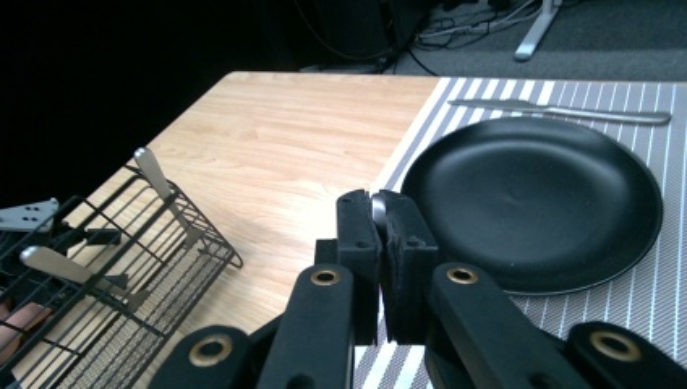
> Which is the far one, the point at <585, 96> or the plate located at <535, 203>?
the point at <585, 96>
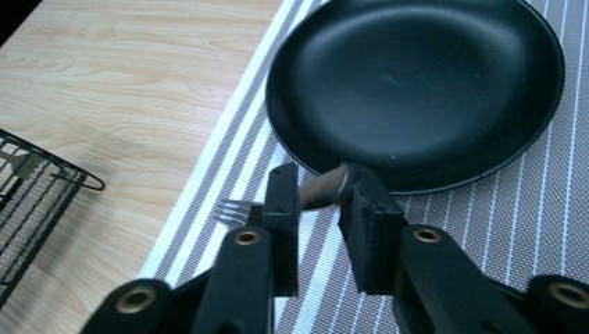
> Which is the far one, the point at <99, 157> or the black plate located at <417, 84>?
the point at <99, 157>
